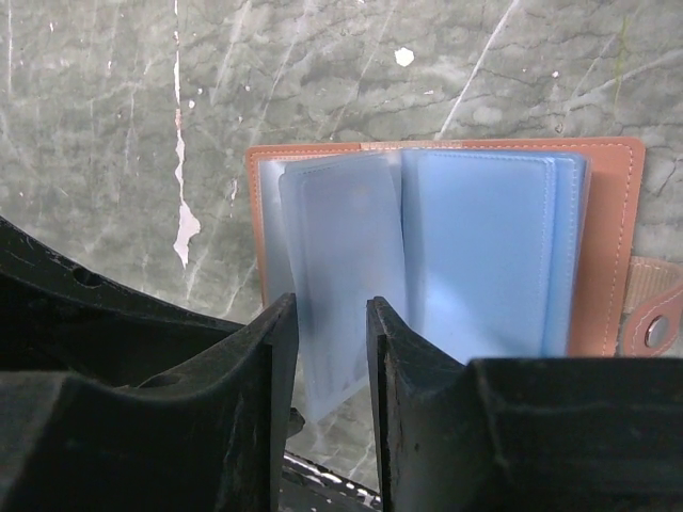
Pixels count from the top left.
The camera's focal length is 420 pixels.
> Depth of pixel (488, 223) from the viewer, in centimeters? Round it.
That's 14 cm.
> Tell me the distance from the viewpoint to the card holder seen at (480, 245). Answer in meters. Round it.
It's roughly 0.15 m from the lens.
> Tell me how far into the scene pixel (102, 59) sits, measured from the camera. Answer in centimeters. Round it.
Somewhere near 23 cm.
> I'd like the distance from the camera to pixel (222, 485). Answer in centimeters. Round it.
Looks like 6 cm.
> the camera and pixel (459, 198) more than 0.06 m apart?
Yes.
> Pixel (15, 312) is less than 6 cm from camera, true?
No.
